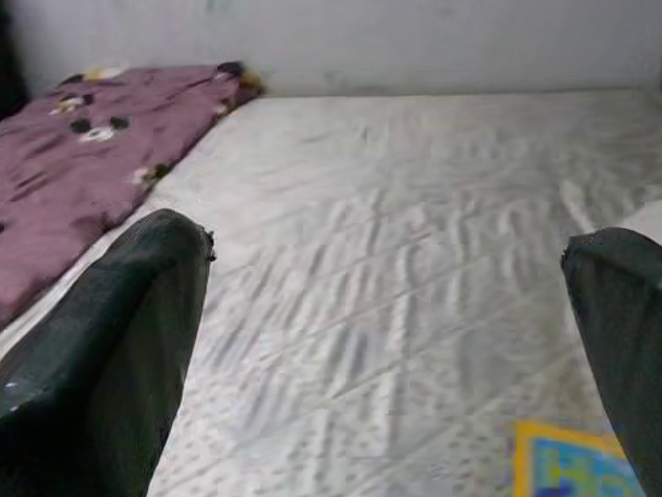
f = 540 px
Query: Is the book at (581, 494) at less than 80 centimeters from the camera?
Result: yes
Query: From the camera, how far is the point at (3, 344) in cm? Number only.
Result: 73.5
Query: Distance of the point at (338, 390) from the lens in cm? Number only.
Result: 60.7
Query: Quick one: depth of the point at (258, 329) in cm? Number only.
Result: 70.5
